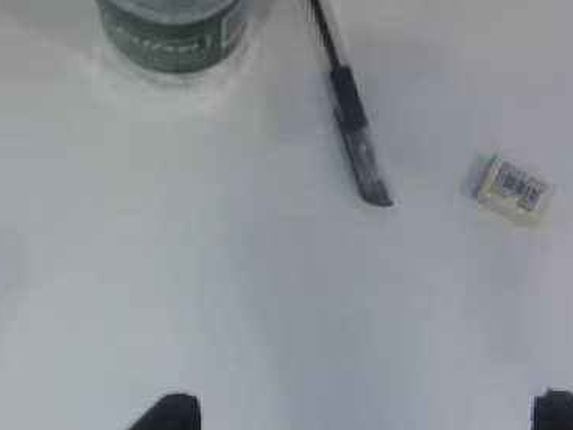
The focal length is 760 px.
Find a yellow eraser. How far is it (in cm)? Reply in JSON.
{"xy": [514, 192], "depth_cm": 35.8}
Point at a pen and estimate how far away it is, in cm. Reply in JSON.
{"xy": [351, 119], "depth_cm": 34.4}
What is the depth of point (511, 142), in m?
0.364
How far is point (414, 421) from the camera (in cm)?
33.8
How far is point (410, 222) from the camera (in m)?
0.349
